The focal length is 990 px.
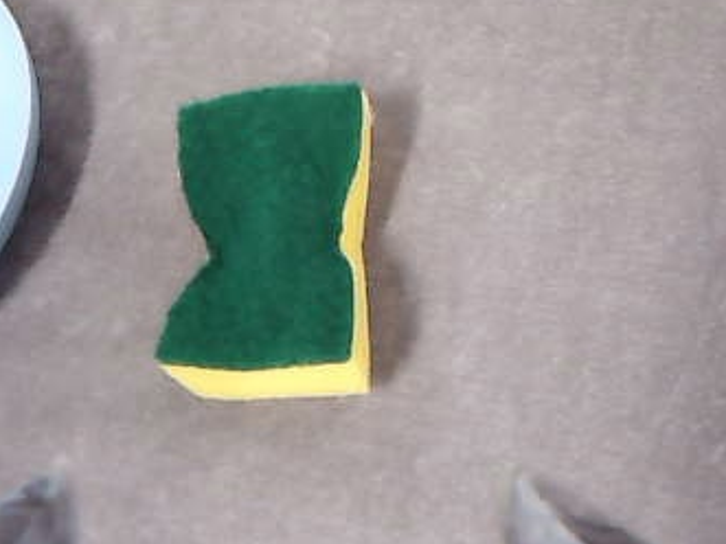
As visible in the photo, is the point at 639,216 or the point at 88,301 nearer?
the point at 639,216

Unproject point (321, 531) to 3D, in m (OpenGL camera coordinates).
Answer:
(-0.013, -0.082, -0.310)

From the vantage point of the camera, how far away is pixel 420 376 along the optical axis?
31.9 cm

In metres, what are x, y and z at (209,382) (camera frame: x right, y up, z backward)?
(-0.049, -0.036, -0.314)

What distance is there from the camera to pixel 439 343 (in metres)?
0.32

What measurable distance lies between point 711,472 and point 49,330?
23.4 cm

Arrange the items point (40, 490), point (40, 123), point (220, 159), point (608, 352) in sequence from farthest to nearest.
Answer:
point (40, 123), point (220, 159), point (608, 352), point (40, 490)

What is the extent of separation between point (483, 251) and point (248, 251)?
77 mm

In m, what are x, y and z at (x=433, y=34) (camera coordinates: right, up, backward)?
(0.025, 0.086, -0.363)

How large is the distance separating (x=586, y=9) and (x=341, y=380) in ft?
0.51

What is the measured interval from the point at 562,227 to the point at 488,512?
9.4 cm

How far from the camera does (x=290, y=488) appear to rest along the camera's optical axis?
318 millimetres

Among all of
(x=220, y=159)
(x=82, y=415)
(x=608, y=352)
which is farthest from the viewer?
(x=82, y=415)

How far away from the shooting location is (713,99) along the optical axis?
0.32 meters

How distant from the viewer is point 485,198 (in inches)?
13.14

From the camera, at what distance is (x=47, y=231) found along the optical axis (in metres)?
0.38

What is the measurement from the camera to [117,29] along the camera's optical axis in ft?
1.34

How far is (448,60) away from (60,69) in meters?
0.17

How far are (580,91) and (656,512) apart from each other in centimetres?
13.9

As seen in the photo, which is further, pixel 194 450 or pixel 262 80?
pixel 262 80

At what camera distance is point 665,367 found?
0.977ft

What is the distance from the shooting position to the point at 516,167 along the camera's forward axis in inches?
13.18
